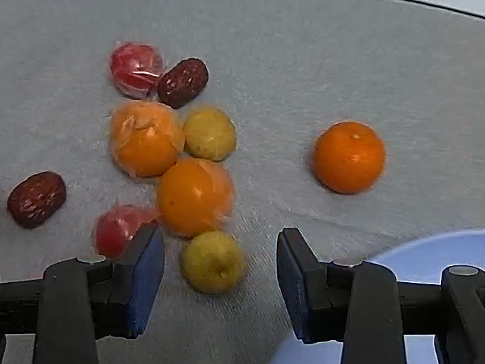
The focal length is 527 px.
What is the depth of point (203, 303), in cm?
21.9
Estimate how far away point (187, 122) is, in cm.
27.4
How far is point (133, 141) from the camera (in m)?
0.251
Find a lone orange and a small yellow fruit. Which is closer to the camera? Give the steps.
Lone orange: pixel (348, 155), depth ≈ 25.1 cm
Small yellow fruit: pixel (213, 260), depth ≈ 21.4 cm
Depths: 21.4 < 25.1
Closer: small yellow fruit
